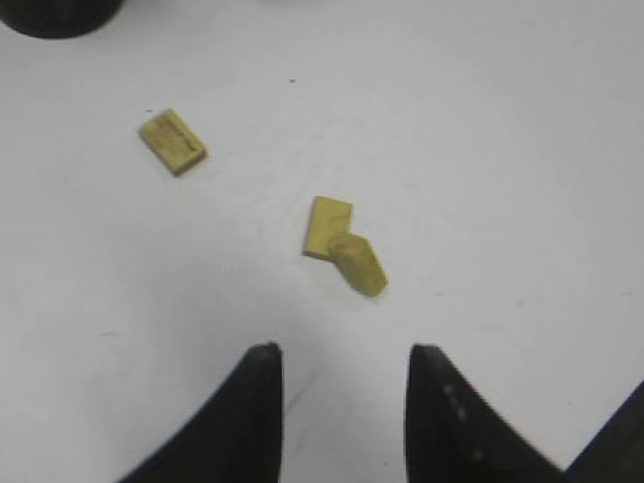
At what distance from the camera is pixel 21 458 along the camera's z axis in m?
0.28

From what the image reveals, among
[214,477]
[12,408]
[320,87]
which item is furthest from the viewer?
[320,87]

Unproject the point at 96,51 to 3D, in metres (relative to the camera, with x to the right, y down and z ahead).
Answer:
(-0.126, -0.106, 0.352)

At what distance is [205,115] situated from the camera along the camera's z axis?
0.35 metres

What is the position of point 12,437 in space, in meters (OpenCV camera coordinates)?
(-0.137, 0.087, 0.286)

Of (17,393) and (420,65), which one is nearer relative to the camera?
(17,393)

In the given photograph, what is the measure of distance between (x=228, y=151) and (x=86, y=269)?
0.317 ft

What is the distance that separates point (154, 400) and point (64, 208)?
0.11 meters

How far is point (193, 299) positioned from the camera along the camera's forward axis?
32.1 centimetres

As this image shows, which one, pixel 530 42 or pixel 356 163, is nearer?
pixel 356 163

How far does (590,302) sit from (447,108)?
0.14 metres

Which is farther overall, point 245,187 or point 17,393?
point 245,187

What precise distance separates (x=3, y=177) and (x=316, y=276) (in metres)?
0.17

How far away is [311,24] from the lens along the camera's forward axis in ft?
1.26

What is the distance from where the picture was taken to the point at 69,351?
302 mm

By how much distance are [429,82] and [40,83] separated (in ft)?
0.73

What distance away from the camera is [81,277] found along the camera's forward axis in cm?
31.3

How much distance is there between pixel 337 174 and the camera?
0.36 meters

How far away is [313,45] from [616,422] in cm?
27.5

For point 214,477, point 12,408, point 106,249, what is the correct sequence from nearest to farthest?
point 214,477 < point 12,408 < point 106,249

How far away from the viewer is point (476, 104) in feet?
1.28

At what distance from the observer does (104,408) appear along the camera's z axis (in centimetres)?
29.7

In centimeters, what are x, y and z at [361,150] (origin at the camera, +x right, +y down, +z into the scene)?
(2.3, -5.3, 36.5)
